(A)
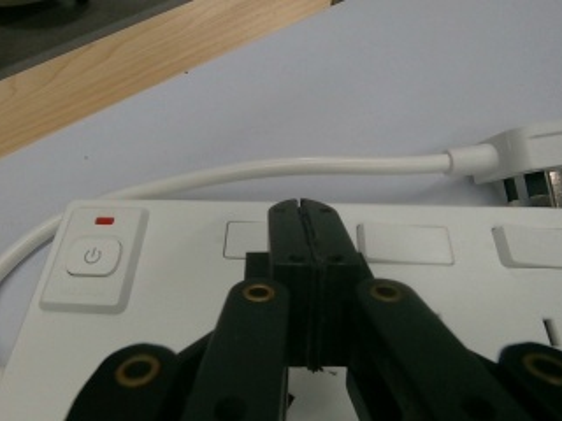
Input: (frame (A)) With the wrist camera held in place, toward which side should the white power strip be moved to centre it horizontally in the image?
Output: left
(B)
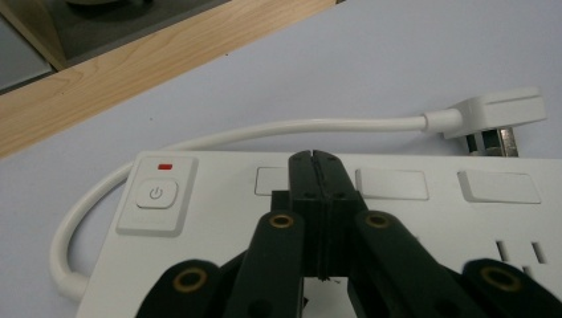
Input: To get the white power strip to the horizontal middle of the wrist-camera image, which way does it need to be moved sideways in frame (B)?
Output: left
